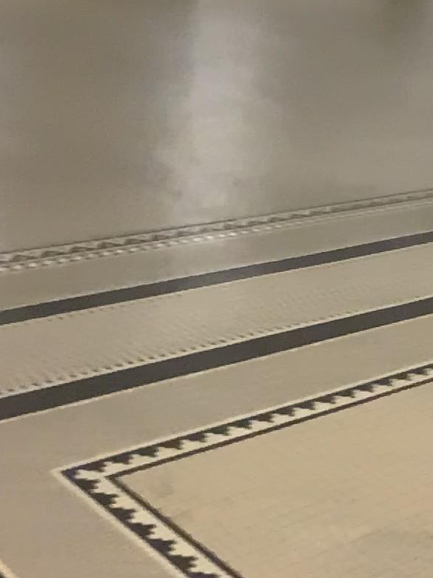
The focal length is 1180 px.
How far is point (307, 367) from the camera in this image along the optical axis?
3.65 metres

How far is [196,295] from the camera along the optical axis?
4209 mm

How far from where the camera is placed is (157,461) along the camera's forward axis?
3016mm

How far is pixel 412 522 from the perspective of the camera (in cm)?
281

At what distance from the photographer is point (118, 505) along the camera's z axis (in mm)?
2794

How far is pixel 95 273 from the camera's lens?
437cm

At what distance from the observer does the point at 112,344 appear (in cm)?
373
